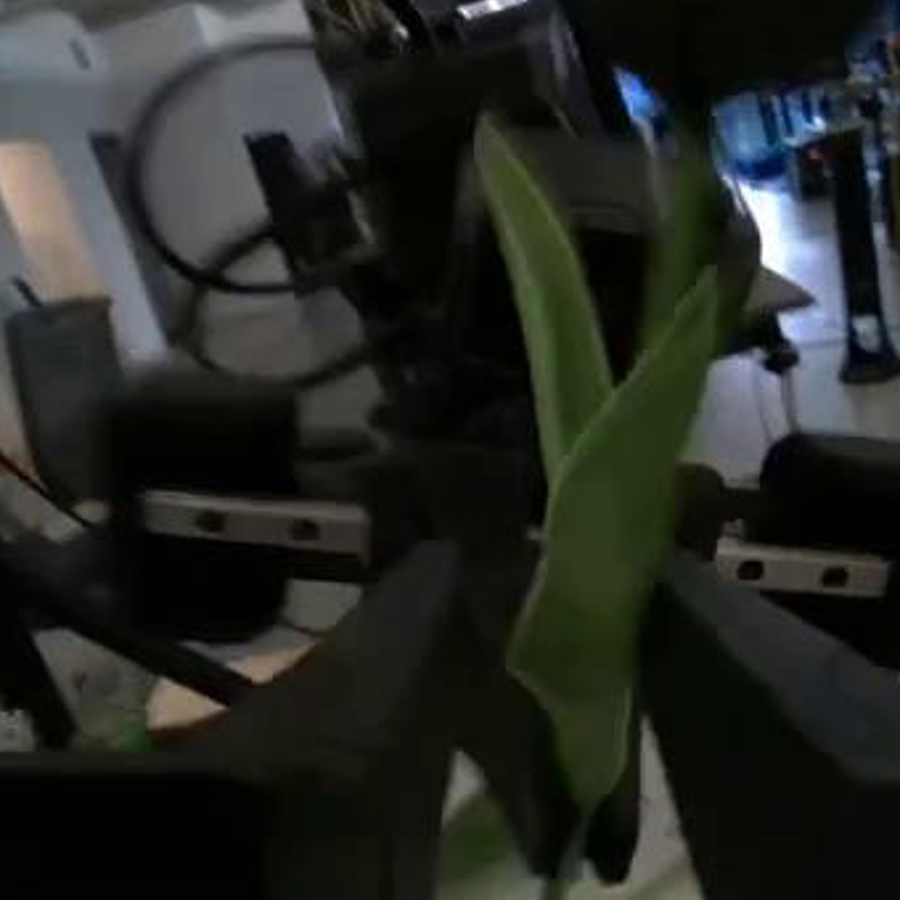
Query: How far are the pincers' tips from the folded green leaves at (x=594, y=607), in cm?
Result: 1.0
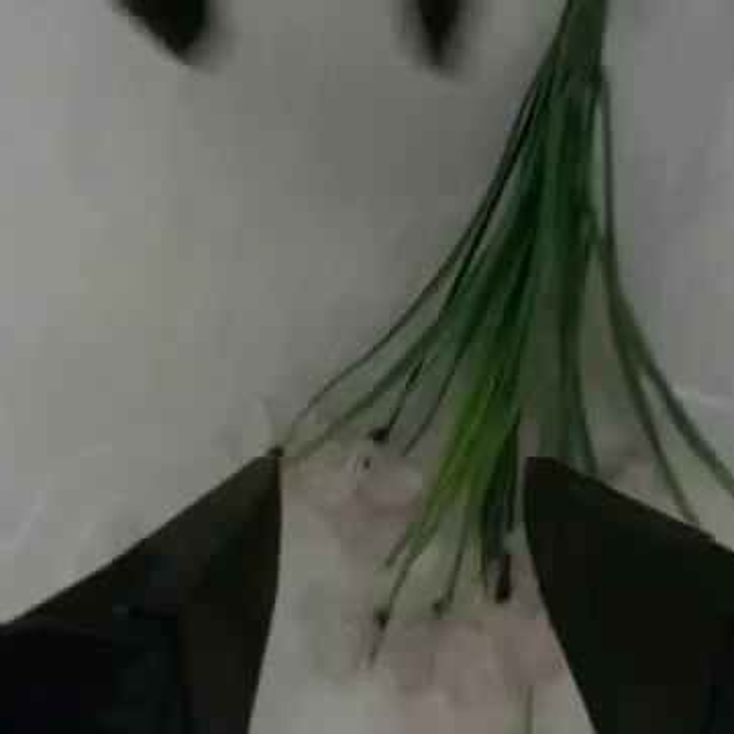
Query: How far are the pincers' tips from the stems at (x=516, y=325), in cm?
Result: 9.3
